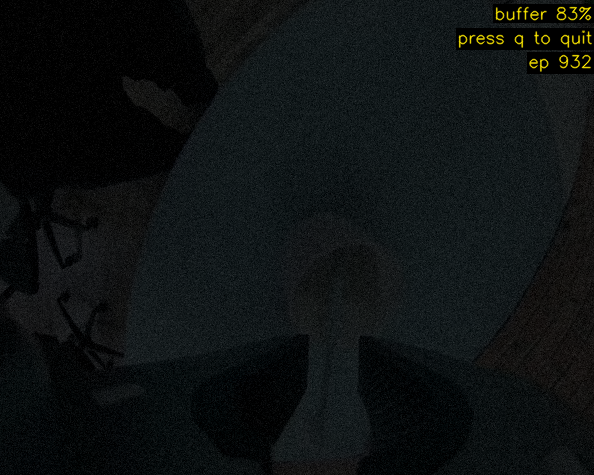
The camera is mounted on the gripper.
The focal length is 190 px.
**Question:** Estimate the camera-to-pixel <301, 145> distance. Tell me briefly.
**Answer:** It's roughly 0.170 metres from the lens.

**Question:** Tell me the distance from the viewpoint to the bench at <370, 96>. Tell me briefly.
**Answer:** I'd say 0.159 metres.

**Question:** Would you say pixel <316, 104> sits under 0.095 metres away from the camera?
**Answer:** No.

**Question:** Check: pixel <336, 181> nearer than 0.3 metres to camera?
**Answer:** Yes.

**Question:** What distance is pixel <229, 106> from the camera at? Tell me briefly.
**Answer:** I'd estimate 0.154 metres.

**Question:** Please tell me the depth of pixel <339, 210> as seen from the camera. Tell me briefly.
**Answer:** Its depth is about 0.190 metres.

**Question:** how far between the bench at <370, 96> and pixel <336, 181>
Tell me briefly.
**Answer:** About 0.094 metres, straight-line.

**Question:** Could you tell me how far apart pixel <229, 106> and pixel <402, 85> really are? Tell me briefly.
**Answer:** It's about 0.174 metres.

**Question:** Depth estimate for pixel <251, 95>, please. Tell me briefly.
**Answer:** Roughly 0.153 metres from the viewpoint.

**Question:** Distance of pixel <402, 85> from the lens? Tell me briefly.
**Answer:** Looks like 0.155 metres.

